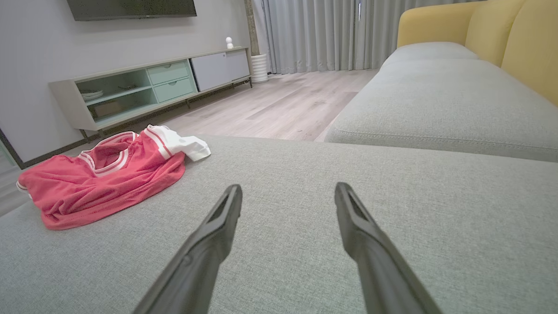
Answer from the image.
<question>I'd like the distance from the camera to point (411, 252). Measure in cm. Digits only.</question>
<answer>18.9</answer>
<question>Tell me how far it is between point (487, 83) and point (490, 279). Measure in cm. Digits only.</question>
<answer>83.2</answer>
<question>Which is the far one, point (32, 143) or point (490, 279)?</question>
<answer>point (32, 143)</answer>
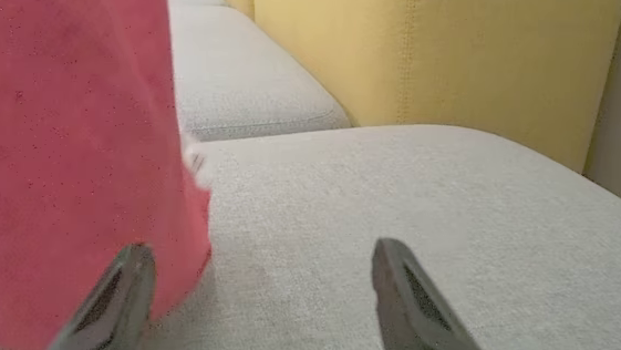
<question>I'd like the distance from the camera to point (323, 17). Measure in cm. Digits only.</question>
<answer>94.0</answer>
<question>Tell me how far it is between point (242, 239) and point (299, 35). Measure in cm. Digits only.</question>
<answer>84.3</answer>
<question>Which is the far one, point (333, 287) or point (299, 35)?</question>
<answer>point (299, 35)</answer>
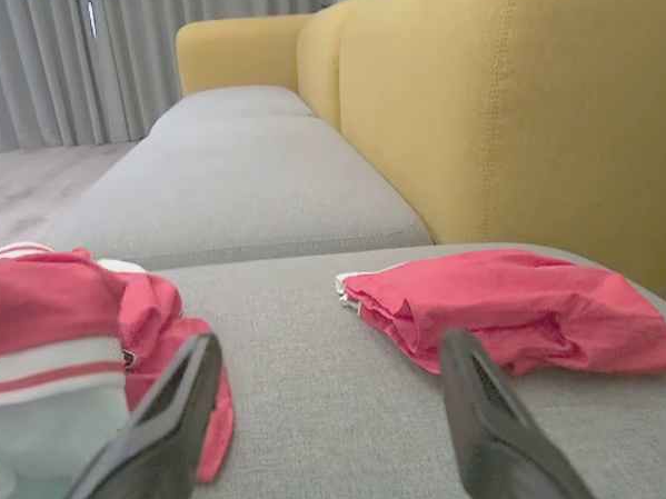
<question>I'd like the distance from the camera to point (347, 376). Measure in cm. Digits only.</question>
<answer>33.2</answer>
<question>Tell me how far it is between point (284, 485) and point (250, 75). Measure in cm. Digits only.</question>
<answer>279.3</answer>
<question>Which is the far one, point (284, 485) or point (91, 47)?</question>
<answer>point (91, 47)</answer>
